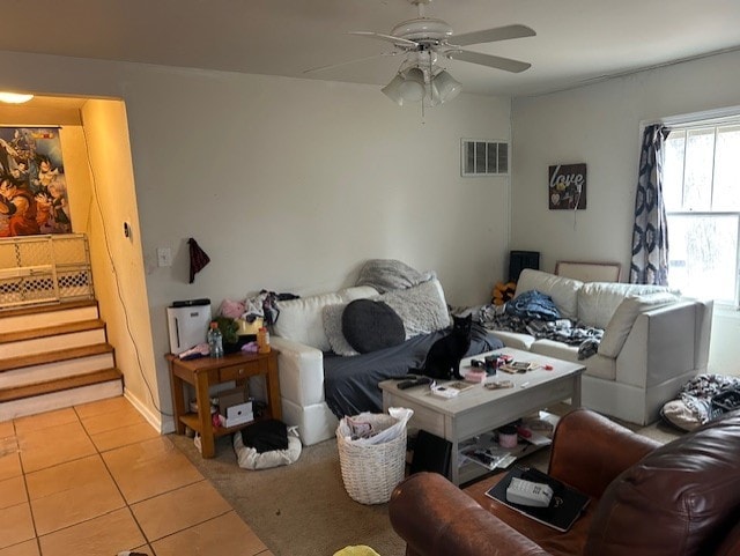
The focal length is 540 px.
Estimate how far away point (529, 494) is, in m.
1.896
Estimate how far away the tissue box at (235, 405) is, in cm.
340.2
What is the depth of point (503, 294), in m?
5.246
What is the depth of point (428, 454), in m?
2.691
